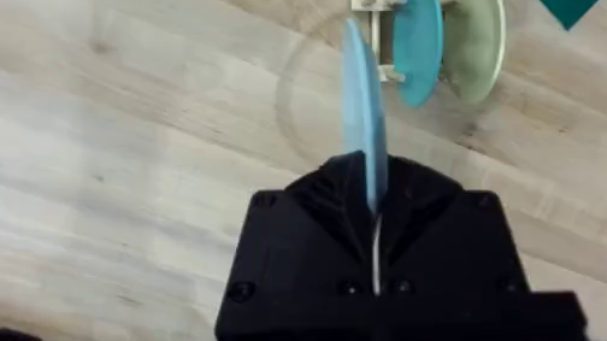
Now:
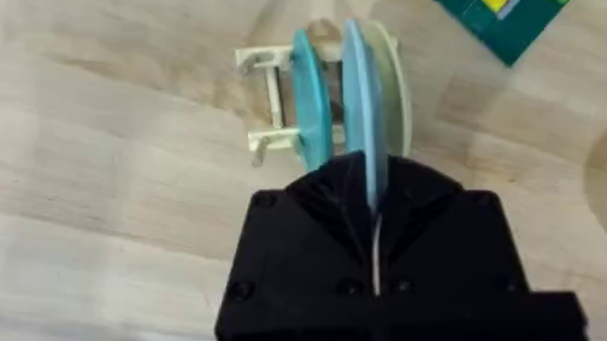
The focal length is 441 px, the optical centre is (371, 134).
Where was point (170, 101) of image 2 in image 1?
[291, 35]
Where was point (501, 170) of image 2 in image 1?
[553, 121]
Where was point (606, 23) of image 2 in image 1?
out of view
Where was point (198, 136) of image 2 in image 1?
[309, 67]
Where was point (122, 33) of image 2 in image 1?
out of view
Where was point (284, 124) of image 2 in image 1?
[382, 61]
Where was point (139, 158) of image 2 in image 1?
[259, 81]
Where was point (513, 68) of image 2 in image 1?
[571, 31]
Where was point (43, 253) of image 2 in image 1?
[171, 157]
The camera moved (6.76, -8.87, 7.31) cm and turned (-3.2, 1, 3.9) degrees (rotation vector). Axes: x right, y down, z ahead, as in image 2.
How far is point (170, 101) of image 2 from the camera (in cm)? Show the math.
Same point in image 1: (291, 35)
Lens distortion: small
Without the rotation = (291, 35) rotated by (3.2, -1, -3.9) degrees = (274, 14)
Shift in x = 274 - 170 = 104 px
Pixels from centre = 274 - 371 = -97 px
Depth = (focal length · move right - pixels from centre · move ahead) / shift = (441 · 6.76 - (-97) · 7.31) / 104 = (2981.16 - (-709.07)) / 104 = 3690.23 / 104 = 35.5 cm
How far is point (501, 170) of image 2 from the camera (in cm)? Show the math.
Same point in image 1: (553, 121)
Lens distortion: small
Without the rotation = (553, 121) rotated by (3.2, -1, -3.9) degrees = (543, 84)
Shift in y = 84 - 170 = -86 px
Pixels from centre = 84 - 134 = -50 px
Depth = (focal length · move down - pixels from centre · move ahead) / shift = (441 · (-8.87) - (-50) · 7.31) / (-86) = (-3911.67 - (-365.5)) / (-86) = -3546.17 / (-86) = 41.2 cm
